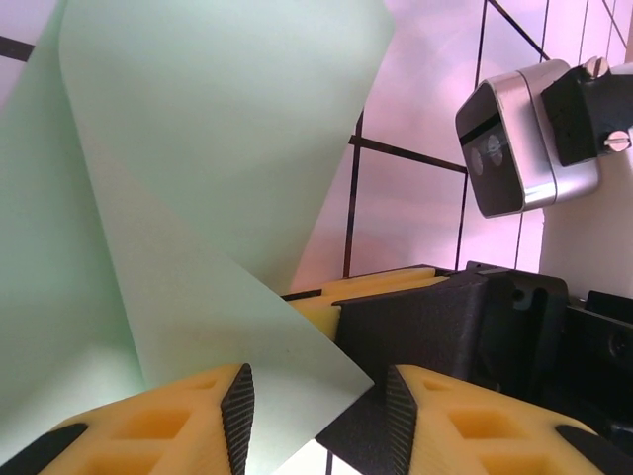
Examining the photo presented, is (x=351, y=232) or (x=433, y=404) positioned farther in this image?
(x=351, y=232)

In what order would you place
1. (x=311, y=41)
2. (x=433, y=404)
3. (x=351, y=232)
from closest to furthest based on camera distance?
(x=433, y=404) → (x=311, y=41) → (x=351, y=232)

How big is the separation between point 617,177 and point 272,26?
110 millimetres

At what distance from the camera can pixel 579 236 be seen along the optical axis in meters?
0.112

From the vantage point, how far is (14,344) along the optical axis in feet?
0.292

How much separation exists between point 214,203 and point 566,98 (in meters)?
0.101

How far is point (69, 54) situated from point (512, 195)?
12.3 centimetres

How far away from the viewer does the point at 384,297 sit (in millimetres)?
95

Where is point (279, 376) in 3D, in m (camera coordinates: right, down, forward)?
(-0.009, 0.036, 0.103)

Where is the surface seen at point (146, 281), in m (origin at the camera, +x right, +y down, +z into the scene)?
(-0.045, 0.011, 0.104)

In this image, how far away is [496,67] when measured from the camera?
24.1 centimetres

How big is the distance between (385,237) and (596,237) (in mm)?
88

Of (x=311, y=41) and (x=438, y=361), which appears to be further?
(x=311, y=41)

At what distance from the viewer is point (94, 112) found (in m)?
0.095

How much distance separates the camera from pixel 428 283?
105mm

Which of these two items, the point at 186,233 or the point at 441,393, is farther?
the point at 186,233

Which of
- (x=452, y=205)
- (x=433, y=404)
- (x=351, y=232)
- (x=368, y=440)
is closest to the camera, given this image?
(x=433, y=404)

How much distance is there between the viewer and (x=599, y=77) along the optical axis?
0.097 meters

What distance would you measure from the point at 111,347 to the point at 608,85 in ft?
0.476

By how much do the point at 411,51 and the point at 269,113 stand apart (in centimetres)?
9.0

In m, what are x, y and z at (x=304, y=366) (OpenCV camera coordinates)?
(-0.003, 0.033, 0.100)

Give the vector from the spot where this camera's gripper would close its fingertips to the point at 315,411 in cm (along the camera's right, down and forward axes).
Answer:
(-0.1, 0.9, 0.6)

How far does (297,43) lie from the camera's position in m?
0.134

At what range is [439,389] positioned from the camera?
77mm

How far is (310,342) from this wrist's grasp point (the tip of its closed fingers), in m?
0.011

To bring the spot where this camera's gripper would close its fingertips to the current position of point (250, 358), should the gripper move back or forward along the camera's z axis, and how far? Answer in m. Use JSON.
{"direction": "forward", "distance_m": 0.019}

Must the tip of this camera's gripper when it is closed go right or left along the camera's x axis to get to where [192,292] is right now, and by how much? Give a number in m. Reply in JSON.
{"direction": "left", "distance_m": 0.037}
